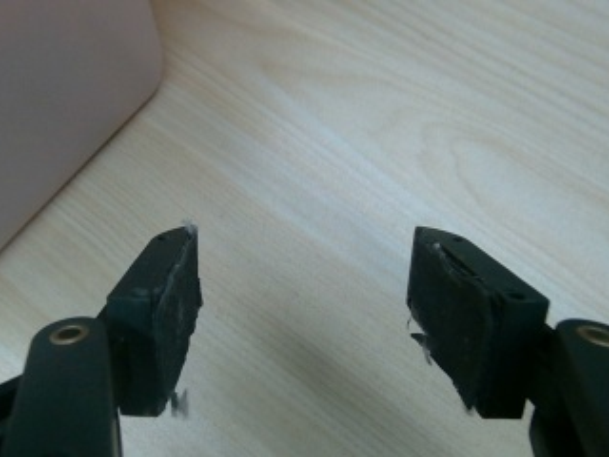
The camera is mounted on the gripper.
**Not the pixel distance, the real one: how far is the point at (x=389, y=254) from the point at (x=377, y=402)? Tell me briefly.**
I get 53 mm.

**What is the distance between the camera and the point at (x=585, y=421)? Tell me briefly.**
That's 56 mm.

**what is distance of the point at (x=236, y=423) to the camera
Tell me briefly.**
The point at (x=236, y=423) sits about 137 mm away.

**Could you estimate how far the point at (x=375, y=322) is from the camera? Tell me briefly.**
Roughly 151 mm from the viewpoint.

